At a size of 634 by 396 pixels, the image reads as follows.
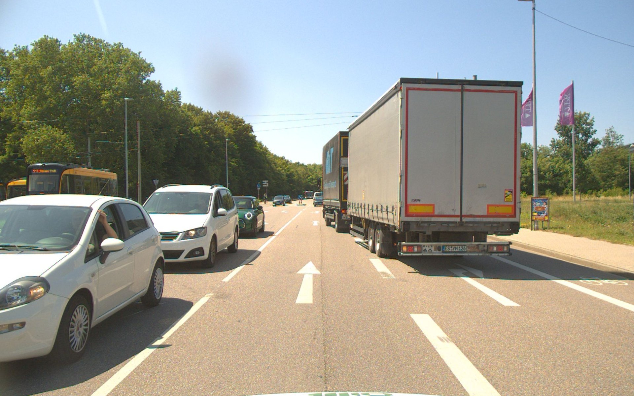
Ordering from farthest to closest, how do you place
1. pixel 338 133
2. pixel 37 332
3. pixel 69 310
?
1. pixel 338 133
2. pixel 69 310
3. pixel 37 332

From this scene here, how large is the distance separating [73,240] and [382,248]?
27.5 feet

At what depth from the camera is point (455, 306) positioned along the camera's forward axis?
24.9 feet

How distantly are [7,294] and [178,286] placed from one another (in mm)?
4611

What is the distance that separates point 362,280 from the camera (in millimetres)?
9830

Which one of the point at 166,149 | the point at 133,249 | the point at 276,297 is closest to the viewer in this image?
the point at 133,249

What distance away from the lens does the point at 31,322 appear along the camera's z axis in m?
4.27

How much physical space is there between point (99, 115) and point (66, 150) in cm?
625

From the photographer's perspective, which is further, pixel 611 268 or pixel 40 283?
pixel 611 268

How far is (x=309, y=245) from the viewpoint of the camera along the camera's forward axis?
16189 millimetres

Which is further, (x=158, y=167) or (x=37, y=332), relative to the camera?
(x=158, y=167)

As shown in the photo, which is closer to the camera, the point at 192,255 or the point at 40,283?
the point at 40,283

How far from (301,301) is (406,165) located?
12.3 feet

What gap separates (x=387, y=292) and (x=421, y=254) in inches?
89.2

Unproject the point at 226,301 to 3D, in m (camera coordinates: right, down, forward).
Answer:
(-1.40, 1.48, 7.74)

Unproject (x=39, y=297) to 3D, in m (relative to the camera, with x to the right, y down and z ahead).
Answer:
(-2.36, 0.82, 4.46)

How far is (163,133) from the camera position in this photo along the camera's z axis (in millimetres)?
78873

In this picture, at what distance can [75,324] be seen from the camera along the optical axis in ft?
15.8

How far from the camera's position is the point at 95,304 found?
5258 mm

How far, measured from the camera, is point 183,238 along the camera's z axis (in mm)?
10520

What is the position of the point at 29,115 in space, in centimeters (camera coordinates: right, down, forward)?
(-3808, -981, 6927)

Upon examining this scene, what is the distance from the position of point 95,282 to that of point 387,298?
14.2 feet

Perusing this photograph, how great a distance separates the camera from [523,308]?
753cm
